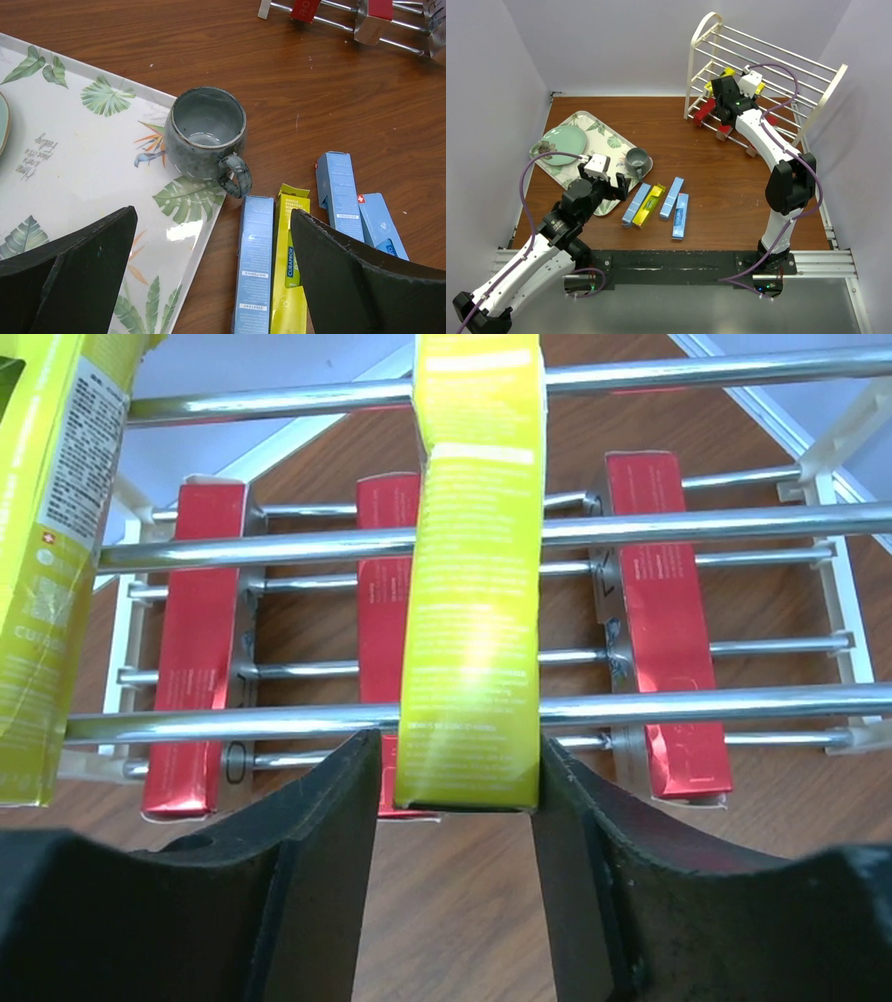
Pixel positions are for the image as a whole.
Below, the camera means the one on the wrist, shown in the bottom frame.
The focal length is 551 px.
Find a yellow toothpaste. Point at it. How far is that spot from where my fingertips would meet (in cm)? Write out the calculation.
Where the fingertips would meet: at (452, 743), depth ≈ 14.9 cm
Yellow toothpaste: at (470, 584), depth ≈ 12.9 cm
Forward = object depth - fingertip depth = 12.9 - 14.9 = -2.0 cm
Right of the fingertips ≈ 0.4 cm
Down from the fingertips ≈ -3.9 cm
Distance = √(forward² + right² + down²) = √((-2.0)² + 0.4² + (-3.9)²) = 4.4 cm
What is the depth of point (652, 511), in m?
0.297
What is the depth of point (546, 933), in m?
0.327
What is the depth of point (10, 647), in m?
0.138
